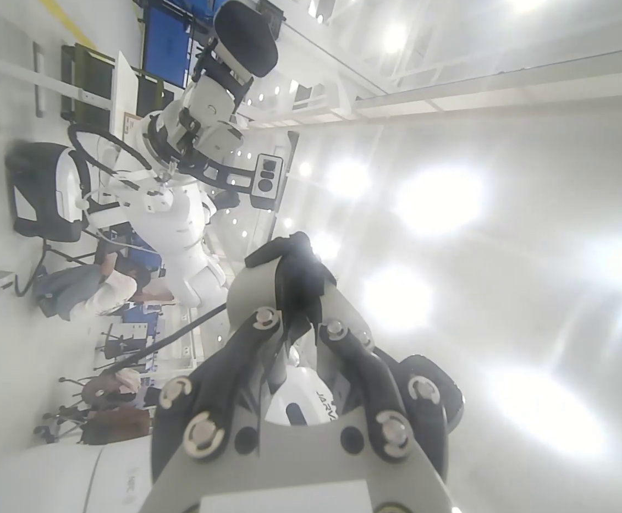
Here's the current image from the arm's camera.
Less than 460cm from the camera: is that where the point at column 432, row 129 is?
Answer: yep
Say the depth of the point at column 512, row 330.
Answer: 203.2cm
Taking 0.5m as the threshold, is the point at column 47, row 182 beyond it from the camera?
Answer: yep
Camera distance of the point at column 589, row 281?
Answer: 172.4cm
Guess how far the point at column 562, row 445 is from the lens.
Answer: 161.0cm
